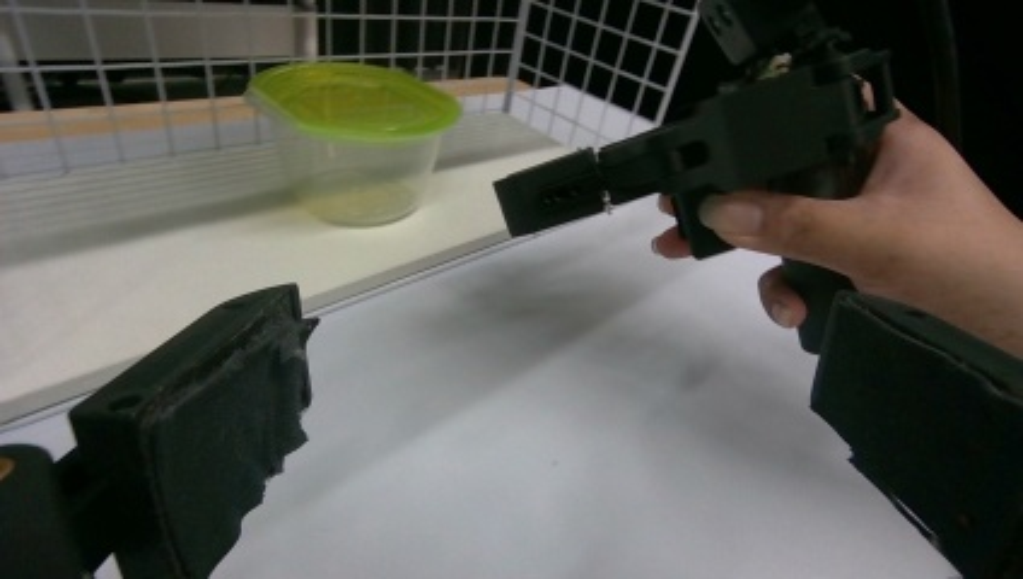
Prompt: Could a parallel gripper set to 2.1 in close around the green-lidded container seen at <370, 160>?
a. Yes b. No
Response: b.

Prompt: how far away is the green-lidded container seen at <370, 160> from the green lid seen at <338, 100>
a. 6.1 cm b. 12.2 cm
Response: a.

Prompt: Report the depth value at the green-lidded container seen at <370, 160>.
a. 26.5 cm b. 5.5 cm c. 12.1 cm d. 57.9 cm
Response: a.

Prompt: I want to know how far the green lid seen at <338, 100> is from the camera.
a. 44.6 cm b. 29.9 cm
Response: b.

